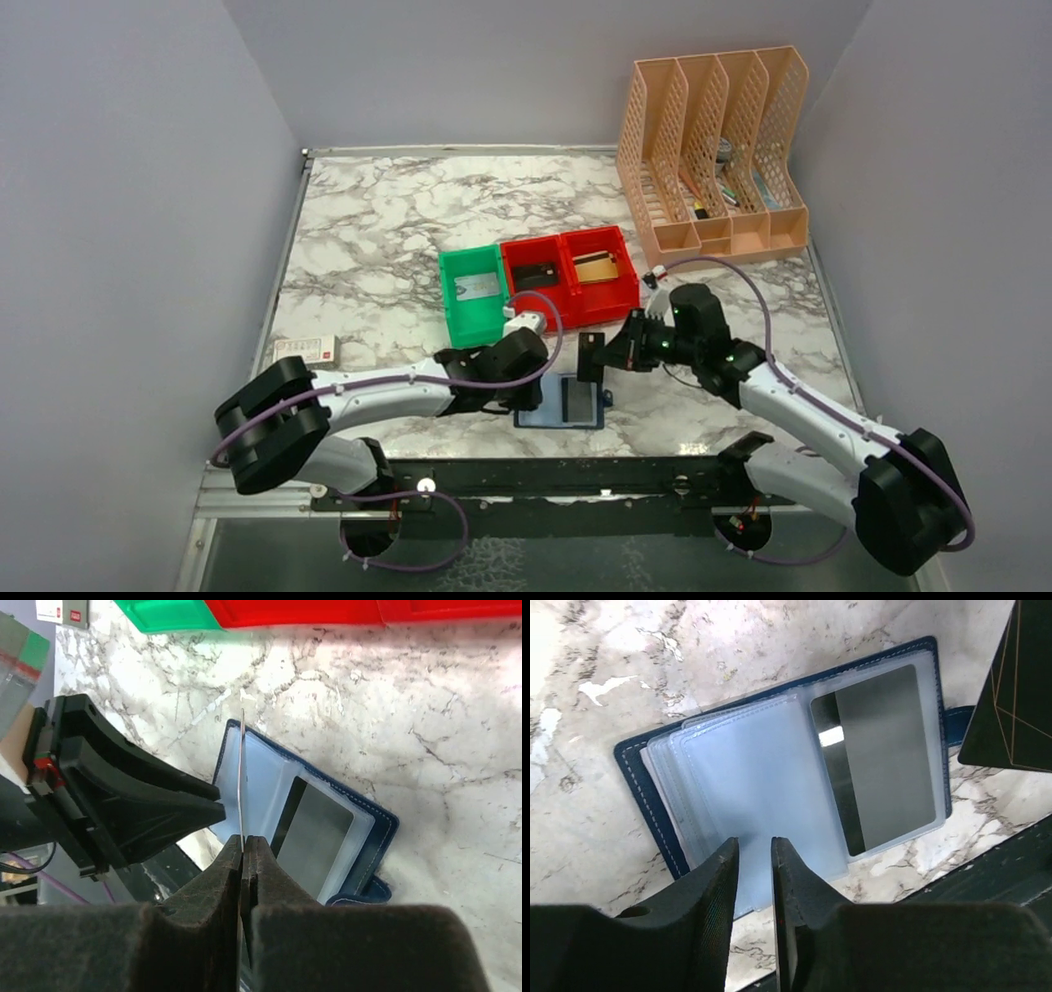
Query: State the lateral offset of the card holder at (634, 776) with respect to the gripper tips. Use cm. Tell me briefly.
Result: Maybe 5.0 centimetres to the left.
Query: How much farther forward along the gripper's pointing direction is the card holder at (634, 776) than the fingertips? Use cm. Tell me briefly.
Result: 2.0 centimetres from the fingertips.
